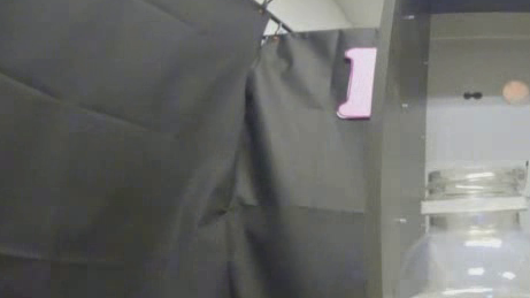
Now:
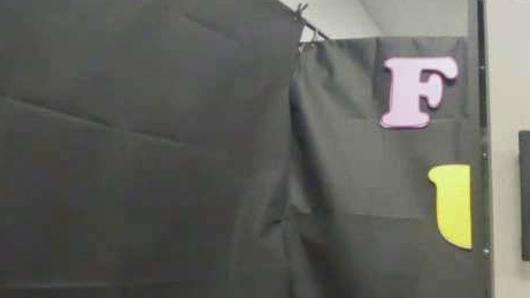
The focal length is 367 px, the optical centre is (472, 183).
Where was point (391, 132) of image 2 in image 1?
[346, 123]
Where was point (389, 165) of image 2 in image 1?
[341, 157]
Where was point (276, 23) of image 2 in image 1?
[239, 13]
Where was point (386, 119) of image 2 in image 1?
[343, 109]
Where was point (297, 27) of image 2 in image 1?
[261, 19]
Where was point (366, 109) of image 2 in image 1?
[323, 100]
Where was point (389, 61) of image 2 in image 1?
[350, 51]
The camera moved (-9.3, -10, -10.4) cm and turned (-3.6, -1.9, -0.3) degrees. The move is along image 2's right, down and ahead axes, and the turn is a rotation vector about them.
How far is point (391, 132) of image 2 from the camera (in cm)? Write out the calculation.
In image 1: (346, 123)
Lens distortion: too large to triangulate
Estimated depth: about 122.6 cm
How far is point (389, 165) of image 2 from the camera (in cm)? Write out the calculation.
In image 1: (341, 157)
Lens distortion: too large to triangulate
Estimated depth: about 117.9 cm
